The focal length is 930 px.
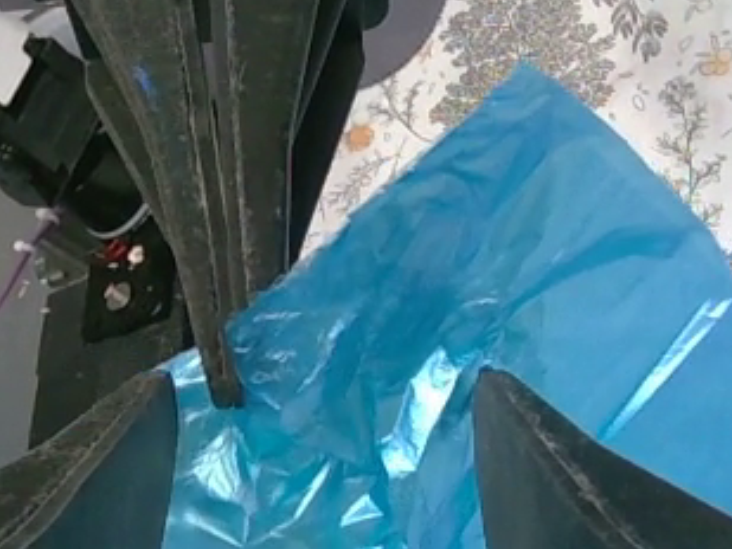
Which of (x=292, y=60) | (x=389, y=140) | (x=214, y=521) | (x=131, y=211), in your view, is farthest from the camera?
(x=131, y=211)

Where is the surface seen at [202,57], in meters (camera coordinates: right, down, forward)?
(-0.023, -0.031, 0.131)

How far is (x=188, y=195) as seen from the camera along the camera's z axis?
0.132m

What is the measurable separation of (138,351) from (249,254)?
458mm

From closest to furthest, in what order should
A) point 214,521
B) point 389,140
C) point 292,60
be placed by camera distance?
point 292,60, point 214,521, point 389,140

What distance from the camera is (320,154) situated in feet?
0.563

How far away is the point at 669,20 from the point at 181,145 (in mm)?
413

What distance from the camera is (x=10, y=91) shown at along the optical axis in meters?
0.512

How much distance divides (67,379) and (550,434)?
0.529 m

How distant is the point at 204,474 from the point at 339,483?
0.072 feet

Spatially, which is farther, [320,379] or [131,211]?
[131,211]

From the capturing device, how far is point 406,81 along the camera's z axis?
56.4cm

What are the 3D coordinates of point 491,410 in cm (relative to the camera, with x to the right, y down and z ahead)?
(1.9, 2.0, 14.1)

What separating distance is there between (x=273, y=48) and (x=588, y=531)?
0.076m

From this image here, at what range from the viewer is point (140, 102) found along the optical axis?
12.8cm

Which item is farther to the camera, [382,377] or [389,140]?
[389,140]

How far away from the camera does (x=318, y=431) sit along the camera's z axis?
14.9 cm

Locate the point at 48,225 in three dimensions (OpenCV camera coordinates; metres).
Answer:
(-0.237, -0.036, 0.684)

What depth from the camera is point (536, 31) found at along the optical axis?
0.527 metres

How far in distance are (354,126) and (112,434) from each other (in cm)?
47.0

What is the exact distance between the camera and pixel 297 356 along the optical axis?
144 millimetres

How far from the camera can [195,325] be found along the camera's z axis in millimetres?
136
